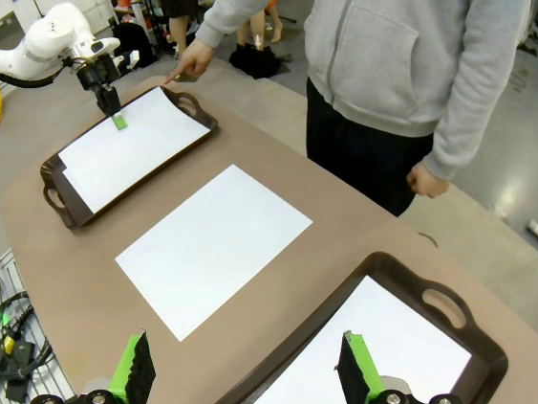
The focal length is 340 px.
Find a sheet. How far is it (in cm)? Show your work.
Position in the image: (216, 241)
Edges: (147, 301), (271, 191)
Apparent span = √((271 − 147)² + (301 − 191)²) = 166 px
True span ≈ 29.3 cm
Distance from the camera = focal length × true span / apparent span = 340 × 29.3 / 166 = 60.0 cm
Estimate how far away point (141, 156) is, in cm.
73.1
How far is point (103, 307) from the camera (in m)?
0.555
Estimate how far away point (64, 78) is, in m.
3.020
